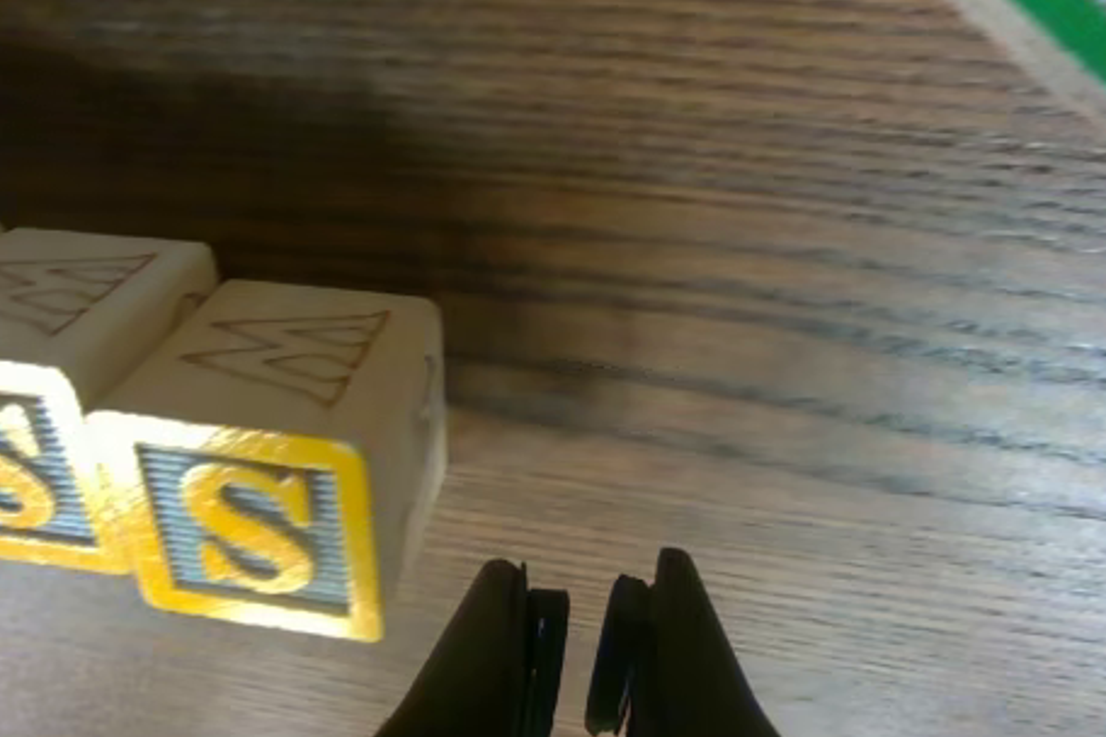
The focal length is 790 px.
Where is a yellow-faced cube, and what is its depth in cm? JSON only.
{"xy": [268, 435], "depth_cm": 7.9}
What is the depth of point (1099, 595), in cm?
11.2
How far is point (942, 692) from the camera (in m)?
0.127
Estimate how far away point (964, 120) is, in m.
0.083
